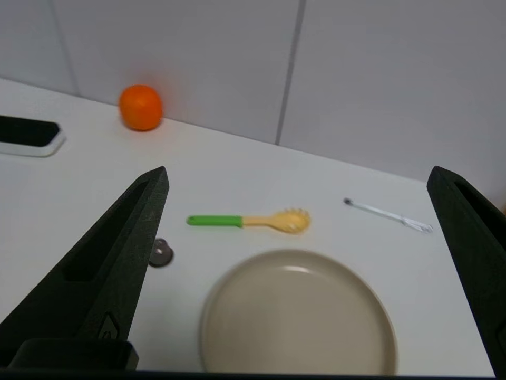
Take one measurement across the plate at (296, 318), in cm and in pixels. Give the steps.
Physical size ≈ 21.0 cm
Edge pixels: (203, 310), (385, 313)
Size in pixels = √((385 − 203)² + (313 − 310)²) = 182 px
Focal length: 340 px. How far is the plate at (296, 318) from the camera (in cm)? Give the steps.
Distance = focal length × physical size ÷ size in pixels = 340 × 21.0 ÷ 182 = 39.2 cm
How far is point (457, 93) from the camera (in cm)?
48.7
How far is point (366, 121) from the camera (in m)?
0.558
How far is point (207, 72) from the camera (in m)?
0.567
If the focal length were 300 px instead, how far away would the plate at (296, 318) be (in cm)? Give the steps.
Distance = focal length × physical size ÷ size in pixels = 300 × 21.0 ÷ 182 = 34.6 cm
